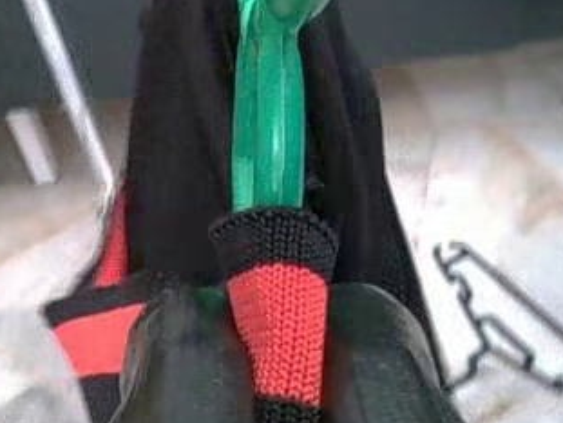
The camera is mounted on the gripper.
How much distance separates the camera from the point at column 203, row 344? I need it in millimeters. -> 68
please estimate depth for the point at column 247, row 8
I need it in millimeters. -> 98
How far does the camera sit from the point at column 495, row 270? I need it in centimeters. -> 102.3
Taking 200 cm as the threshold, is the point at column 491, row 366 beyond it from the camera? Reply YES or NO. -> NO.
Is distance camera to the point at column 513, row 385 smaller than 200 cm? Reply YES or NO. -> YES.
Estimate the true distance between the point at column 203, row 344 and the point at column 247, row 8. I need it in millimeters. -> 50
